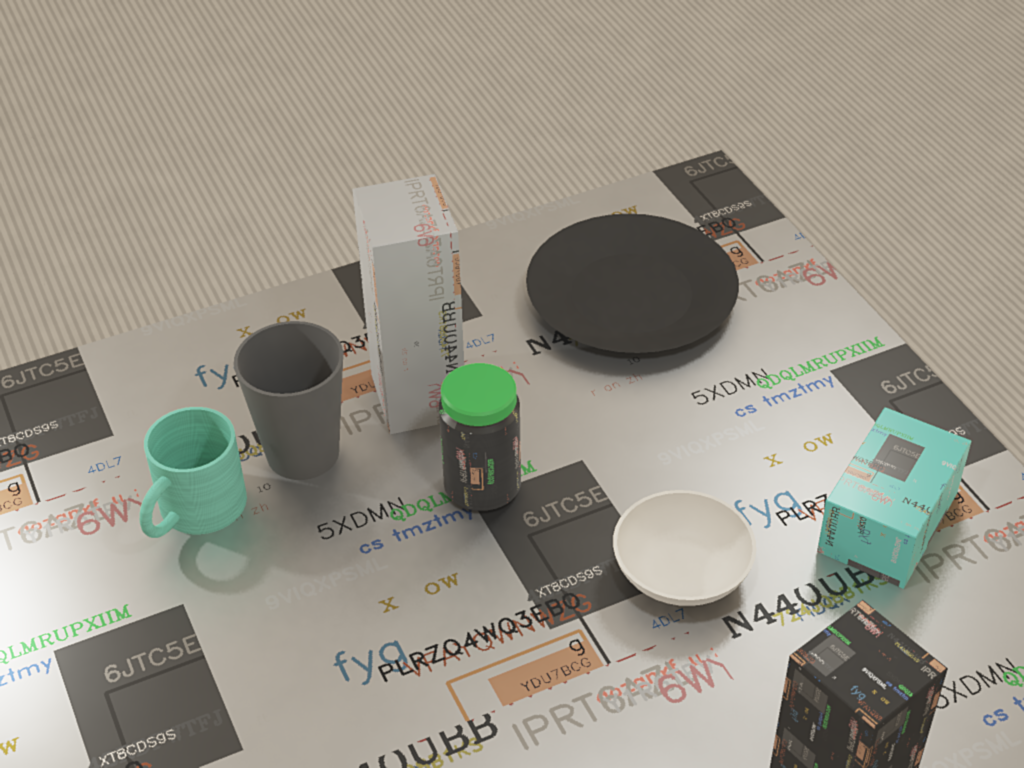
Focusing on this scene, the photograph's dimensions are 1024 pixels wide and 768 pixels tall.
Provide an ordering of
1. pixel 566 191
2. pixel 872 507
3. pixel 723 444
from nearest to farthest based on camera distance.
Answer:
1. pixel 872 507
2. pixel 723 444
3. pixel 566 191

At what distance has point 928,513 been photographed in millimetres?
1253

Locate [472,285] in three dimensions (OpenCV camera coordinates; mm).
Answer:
(-38, -94, 1547)

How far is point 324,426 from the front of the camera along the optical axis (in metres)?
1.331

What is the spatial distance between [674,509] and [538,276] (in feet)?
1.027

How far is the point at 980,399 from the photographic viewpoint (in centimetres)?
273.7

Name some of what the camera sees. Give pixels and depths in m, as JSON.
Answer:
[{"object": "box", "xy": [410, 296], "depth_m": 1.305}]

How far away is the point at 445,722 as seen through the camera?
119.7 centimetres

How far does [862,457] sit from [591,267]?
0.373 metres

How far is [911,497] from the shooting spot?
1.265 m

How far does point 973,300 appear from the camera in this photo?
291.6cm

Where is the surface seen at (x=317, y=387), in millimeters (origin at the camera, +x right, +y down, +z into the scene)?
(-154, 3, 1290)

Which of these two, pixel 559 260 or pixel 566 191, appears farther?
pixel 566 191

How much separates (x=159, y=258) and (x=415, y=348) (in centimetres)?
179.3

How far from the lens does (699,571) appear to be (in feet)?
4.233

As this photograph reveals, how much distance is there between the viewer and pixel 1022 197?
3126mm

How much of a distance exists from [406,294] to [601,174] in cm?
194.1

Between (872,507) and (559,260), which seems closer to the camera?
(872,507)
